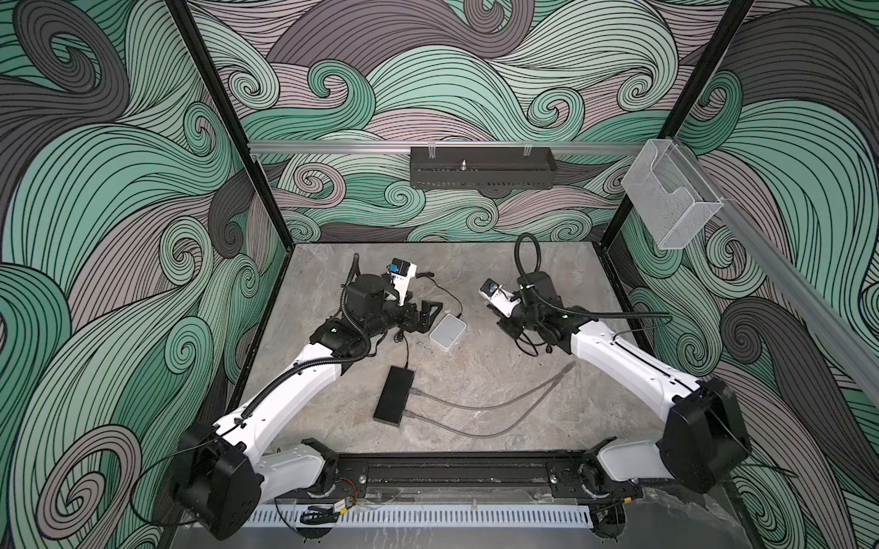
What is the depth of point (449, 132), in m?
0.970
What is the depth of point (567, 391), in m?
0.886
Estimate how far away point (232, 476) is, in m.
0.378
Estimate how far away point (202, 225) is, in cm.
82.2
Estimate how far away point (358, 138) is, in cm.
97.4
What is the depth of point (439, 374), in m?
0.921
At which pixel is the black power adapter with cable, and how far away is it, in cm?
(398, 337), 98.5 cm
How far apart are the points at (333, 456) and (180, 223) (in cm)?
60.8
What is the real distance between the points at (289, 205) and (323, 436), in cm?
76.4
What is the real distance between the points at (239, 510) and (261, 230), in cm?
87.8
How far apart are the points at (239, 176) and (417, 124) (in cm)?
54.6
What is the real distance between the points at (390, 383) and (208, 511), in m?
0.513
